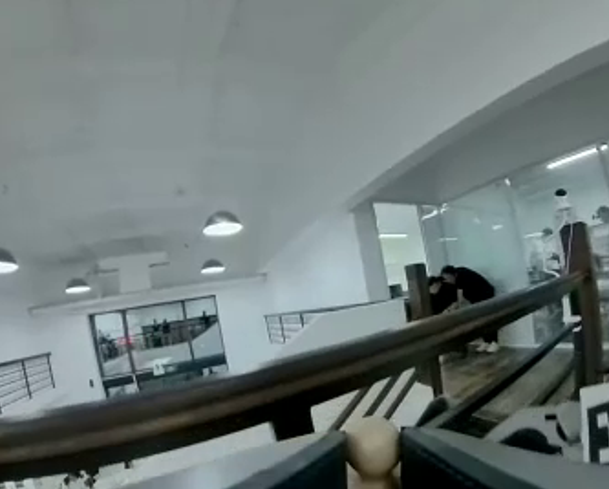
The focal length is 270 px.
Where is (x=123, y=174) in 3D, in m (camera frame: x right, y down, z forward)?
(-2.583, -1.032, 3.777)

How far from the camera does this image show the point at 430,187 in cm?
362.1

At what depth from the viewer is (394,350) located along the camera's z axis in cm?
42.1

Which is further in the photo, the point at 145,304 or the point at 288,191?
the point at 145,304

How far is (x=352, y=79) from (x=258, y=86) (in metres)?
1.014

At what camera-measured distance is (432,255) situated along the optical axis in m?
3.930

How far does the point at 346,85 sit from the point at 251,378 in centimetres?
311.2

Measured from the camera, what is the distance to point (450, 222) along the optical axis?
13.052 ft

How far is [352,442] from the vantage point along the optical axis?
8.9 centimetres

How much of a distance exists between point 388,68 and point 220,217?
101.63 inches

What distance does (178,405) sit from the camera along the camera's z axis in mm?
299

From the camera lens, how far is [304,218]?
3967mm

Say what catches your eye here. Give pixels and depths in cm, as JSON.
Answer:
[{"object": "dark handrail", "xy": [220, 400], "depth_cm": 31.7}]

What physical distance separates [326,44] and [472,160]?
2085mm

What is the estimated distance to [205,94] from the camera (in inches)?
116.23

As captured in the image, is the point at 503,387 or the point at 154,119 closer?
the point at 503,387

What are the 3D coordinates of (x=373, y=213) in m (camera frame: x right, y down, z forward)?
(0.875, -0.413, 3.468)

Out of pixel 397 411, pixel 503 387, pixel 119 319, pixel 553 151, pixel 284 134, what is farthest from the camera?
pixel 119 319
